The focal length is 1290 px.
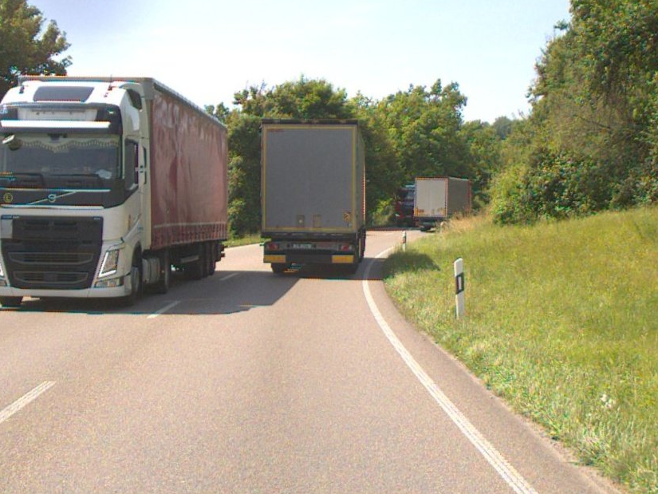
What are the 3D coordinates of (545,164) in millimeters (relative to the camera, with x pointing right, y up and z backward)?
(9305, 3374, -55661)

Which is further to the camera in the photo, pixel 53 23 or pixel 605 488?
pixel 53 23

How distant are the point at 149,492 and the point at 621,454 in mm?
2925

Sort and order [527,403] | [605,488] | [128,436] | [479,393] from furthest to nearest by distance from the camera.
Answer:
[479,393]
[527,403]
[128,436]
[605,488]

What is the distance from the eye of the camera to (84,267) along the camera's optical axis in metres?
22.5

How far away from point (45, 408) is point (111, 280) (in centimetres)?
1204

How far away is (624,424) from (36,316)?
13.2m

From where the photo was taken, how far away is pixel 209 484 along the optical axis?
300 inches

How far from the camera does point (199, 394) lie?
11.5 metres

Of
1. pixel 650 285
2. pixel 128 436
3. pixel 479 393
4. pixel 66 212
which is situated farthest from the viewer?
pixel 66 212

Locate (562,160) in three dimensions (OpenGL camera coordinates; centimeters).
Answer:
(1007, 355, -5573)

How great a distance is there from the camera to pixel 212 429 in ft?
31.7

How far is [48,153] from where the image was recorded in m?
23.7

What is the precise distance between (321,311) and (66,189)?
490 centimetres

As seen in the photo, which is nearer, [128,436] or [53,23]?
[128,436]

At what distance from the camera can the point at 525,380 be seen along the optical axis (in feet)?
37.0

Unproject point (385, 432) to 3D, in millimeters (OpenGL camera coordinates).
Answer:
(421, -1320, -9660)

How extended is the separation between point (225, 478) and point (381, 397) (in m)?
3.83

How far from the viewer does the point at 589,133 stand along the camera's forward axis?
52973mm

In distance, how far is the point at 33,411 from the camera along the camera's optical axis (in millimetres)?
10403

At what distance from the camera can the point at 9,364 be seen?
13.6 metres

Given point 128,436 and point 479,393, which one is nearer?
point 128,436

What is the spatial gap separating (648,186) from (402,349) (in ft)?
121
